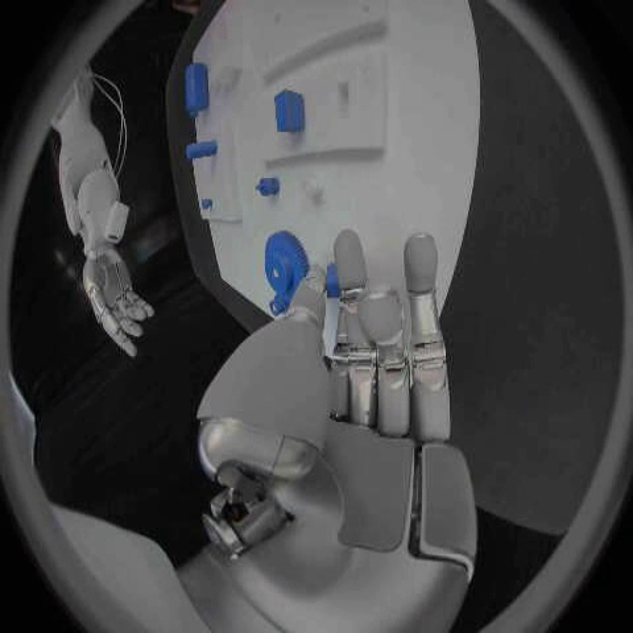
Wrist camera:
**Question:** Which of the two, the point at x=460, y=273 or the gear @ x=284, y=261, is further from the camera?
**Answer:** The gear @ x=284, y=261.

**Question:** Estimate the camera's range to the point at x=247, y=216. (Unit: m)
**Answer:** The point at x=247, y=216 sits about 0.200 m away.

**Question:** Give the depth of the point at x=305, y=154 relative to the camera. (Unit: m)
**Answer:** Approximately 0.117 m.

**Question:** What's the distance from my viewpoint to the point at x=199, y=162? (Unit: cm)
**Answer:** Approximately 20.7 cm.

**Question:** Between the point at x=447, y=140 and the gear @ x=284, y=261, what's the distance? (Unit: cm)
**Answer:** Best guess: 14.3 cm.

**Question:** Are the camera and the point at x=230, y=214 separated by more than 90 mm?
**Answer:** yep

